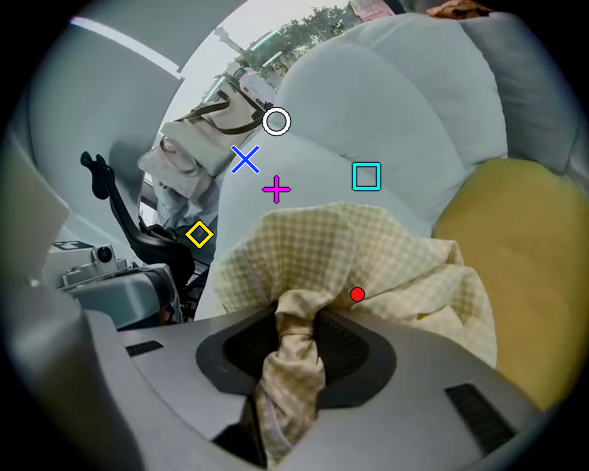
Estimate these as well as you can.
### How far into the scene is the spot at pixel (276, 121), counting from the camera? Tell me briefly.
That's 20.7 centimetres.

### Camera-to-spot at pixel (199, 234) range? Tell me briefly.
Roughly 62.2 centimetres from the viewpoint.

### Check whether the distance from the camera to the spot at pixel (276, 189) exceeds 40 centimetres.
no

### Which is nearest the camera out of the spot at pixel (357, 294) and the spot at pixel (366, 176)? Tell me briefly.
Closer: the spot at pixel (357, 294)

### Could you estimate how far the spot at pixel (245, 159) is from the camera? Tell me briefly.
21.1 centimetres.

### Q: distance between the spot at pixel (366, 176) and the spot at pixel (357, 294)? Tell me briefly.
Approximately 15.2 centimetres.

